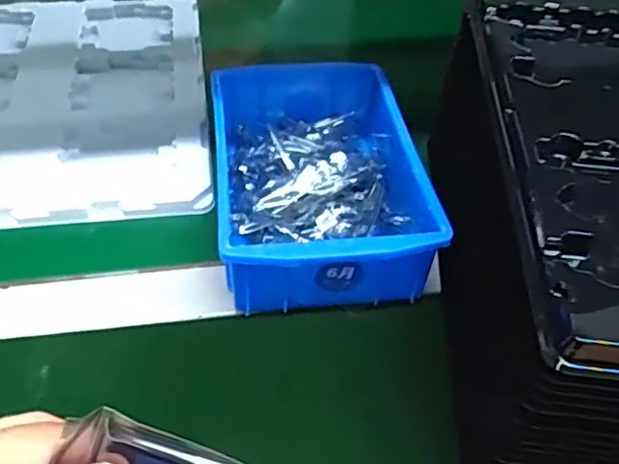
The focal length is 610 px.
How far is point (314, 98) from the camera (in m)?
0.391
